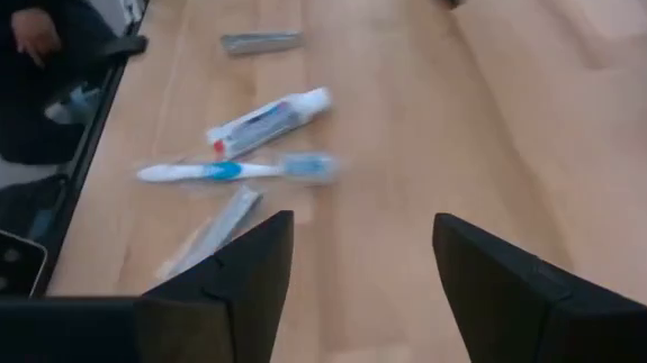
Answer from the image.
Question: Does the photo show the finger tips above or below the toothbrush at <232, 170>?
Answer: Below.

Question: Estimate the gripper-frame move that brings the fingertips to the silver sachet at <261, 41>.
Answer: Left: 81 mm, up: 42 mm and forward: 266 mm.

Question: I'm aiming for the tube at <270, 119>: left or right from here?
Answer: Left.

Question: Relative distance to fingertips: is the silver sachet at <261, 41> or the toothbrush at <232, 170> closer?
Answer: The toothbrush.

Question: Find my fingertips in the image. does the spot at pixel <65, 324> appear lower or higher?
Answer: Lower.

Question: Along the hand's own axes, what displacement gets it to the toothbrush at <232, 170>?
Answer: Left: 86 mm, down: 42 mm and forward: 149 mm.

